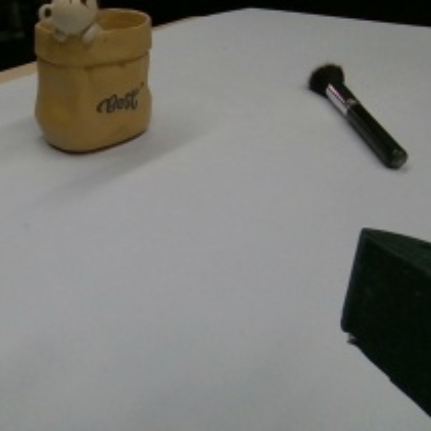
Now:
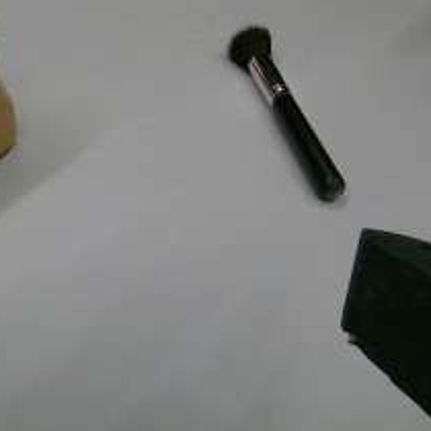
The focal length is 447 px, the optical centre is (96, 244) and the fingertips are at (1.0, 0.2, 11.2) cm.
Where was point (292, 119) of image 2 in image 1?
[363, 118]
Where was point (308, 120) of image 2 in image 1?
[376, 118]
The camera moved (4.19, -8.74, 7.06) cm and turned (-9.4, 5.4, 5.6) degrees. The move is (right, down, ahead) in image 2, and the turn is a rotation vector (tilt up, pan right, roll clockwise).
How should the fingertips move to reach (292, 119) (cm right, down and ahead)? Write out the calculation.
In image 1: (363, 118)
Lens distortion: small
With the camera's turn undone = (363, 118) rotated by (9.4, -5.4, -5.6) degrees = (307, 18)
Parallax in y = 18 − 119 = -101 px
Pixels from centre = 18 − 244 = -226 px
Depth = (focal length × move down − pixels from centre × move ahead) ÷ parallax = (447 × (-8.74) − (-226) × 7.06) ÷ (-101) = (-3906.78 − (-1595.56)) ÷ (-101) = -2311.22 ÷ (-101) = 22.9 cm
Right of the camera = (x − centre x) × depth ÷ focal length = (292 − 96) × 22.9 ÷ 447 = 10.0 cm
Down from the camera = (y − centre y) × depth ÷ focal length = (119 − 244) × 22.9 ÷ 447 = -6.4 cm
Offset = (right, down, depth) − fingertips = (10.0, -6.4, 22.9) − (1.0, 0.2, 11.2) = (9.0, -6.6, 11.7) cm
Is that point where the fingertips would close? no
